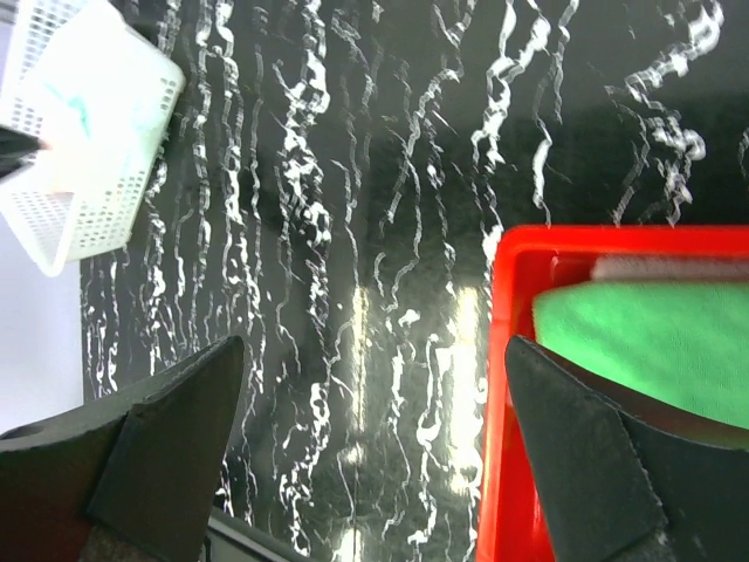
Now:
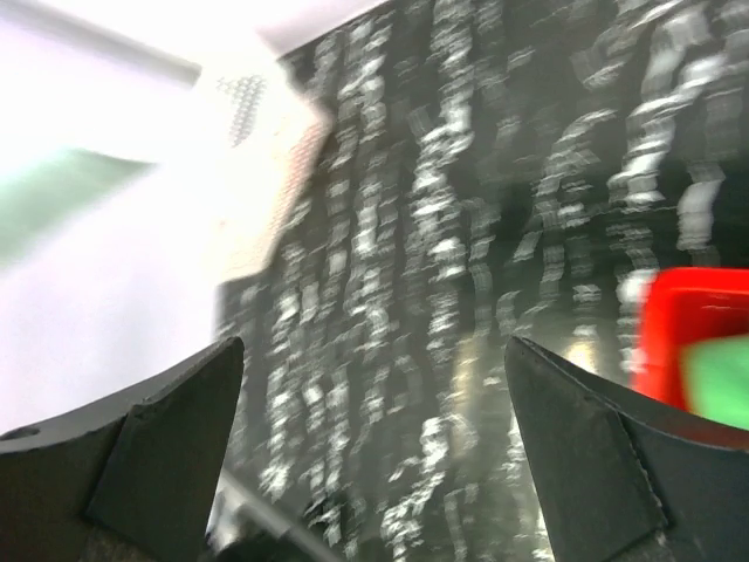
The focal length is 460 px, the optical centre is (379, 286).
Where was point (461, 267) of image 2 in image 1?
[332, 231]
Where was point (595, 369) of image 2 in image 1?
[456, 324]
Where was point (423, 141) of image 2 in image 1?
[285, 98]
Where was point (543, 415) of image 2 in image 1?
on the gripper
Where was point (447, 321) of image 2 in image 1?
[323, 286]
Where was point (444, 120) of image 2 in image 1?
[305, 75]
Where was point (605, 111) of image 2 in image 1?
[459, 70]
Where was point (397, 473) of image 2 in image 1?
[287, 440]
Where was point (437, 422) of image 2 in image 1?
[320, 387]
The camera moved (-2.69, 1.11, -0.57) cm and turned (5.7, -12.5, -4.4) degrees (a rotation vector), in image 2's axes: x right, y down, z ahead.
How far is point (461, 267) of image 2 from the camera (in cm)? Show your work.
Match in image 1: (332, 231)
Lens distortion: small
With the camera's turn undone = (332, 231) rotated by (-5.7, 12.5, 4.4) degrees = (435, 278)
Parallax in x = 435 - 461 = -26 px
Pixels from centre = 435 - 379 = 56 px
Depth = (focal length · move right - pixels from centre · move ahead) / parallax = (460 · (-2.69) - 56 · (-0.57)) / (-26) = (-1237.4 - (-31.92)) / (-26) = -1205.48 / (-26) = 46.4 cm
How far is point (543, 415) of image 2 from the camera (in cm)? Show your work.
Match in image 1: it moves with the camera, so can't triangulate
Depth ≈ 11.7 cm
